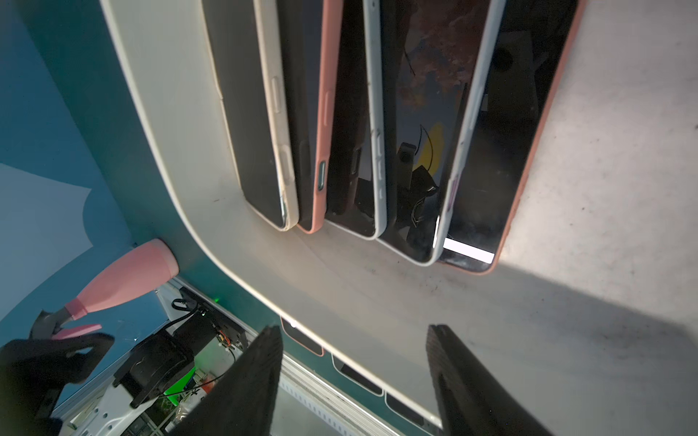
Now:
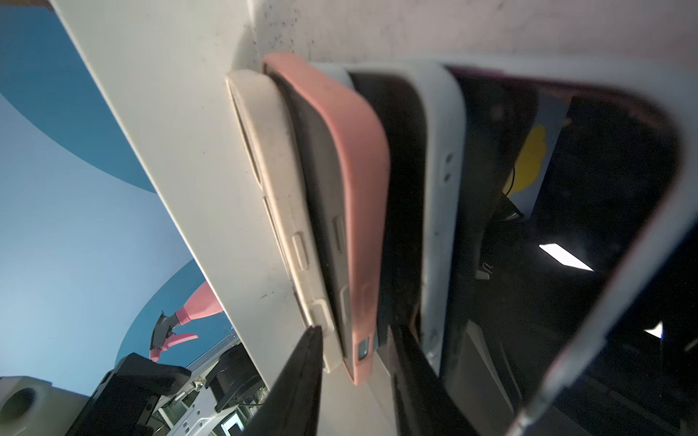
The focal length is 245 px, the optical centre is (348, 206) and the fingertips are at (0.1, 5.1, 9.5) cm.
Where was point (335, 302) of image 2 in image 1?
[295, 153]
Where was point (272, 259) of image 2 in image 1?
[224, 168]
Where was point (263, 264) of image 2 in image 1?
[216, 170]
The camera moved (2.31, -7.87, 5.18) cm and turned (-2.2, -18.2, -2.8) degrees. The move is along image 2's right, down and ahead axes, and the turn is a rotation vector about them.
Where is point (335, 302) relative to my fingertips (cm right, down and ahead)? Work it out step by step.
In image 1: (295, 153)
Lens distortion: small
Without the rotation = (295, 153) rotated by (2.2, 18.2, 2.8) degrees = (376, 143)
Shift in y = 143 - 302 = -159 px
Pixels from centre = 143 - 206 = -63 px
Depth = (focal length * move down - pixels from centre * move ahead) / shift = (245 * (-7.87) - (-63) * 5.18) / (-159) = (-1928.15 - (-326.34)) / (-159) = -1601.81 / (-159) = 10.1 cm
Right of the camera: about -0.6 cm
Down from the camera: about 3.7 cm
Offset = (right, down, depth) - fingertips = (-0.6, 3.7, 10.1) - (0.1, 5.1, 9.5) = (-0.7, -1.4, 0.6) cm
Is that point where the fingertips would close? maybe
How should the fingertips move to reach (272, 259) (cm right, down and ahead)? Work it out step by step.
In image 1: (224, 168)
Lens distortion: small
Without the rotation = (224, 168) rotated by (2.2, 18.2, 2.8) degrees = (312, 159)
Shift in y = 159 - 259 = -100 px
Pixels from centre = 159 - 206 = -47 px
Depth = (focal length * move down - pixels from centre * move ahead) / shift = (245 * (-7.87) - (-47) * 5.18) / (-100) = (-1928.15 - (-243.46)) / (-100) = -1684.69 / (-100) = 16.8 cm
Right of the camera: about -5.2 cm
Down from the camera: about 3.5 cm
Offset = (right, down, depth) - fingertips = (-5.2, 3.5, 16.8) - (0.1, 5.1, 9.5) = (-5.3, -1.6, 7.3) cm
Is that point where the fingertips would close? no
